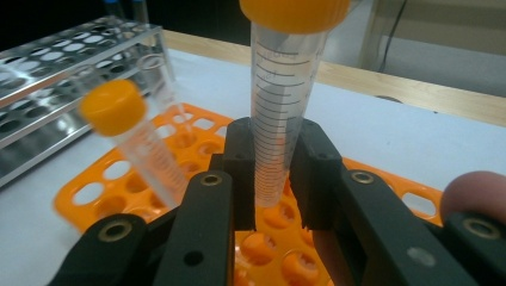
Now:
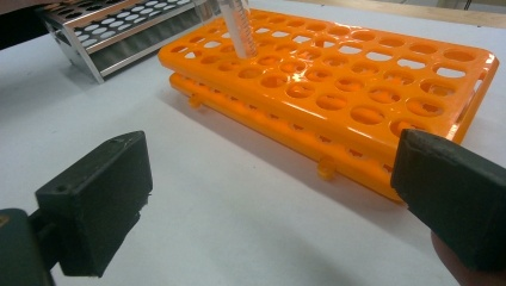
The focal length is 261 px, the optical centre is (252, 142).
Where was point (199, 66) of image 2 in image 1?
hidden
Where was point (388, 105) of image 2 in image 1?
out of view
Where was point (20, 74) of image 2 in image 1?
out of view
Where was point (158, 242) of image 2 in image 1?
out of view
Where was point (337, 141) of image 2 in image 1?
out of view
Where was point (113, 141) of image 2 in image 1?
on the gripper
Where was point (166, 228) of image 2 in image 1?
out of view
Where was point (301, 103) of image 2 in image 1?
out of view
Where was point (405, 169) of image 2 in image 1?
on the gripper
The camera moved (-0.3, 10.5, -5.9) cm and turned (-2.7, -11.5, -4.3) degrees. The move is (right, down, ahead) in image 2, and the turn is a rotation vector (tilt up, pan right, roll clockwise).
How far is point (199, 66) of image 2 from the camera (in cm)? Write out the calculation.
Same point in image 1: hidden, so can't triangulate
Depth ≈ 21.1 cm
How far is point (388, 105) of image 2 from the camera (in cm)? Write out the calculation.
Same point in image 1: out of view, so can't triangulate
Depth ≈ 14.9 cm
